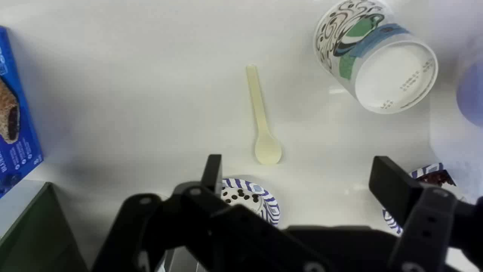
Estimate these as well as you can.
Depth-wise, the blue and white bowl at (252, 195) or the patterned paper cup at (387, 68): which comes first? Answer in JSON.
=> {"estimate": "patterned paper cup"}
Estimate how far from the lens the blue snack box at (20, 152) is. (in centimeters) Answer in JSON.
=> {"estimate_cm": 37.6}
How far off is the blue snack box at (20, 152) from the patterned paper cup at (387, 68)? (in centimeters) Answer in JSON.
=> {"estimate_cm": 44.9}
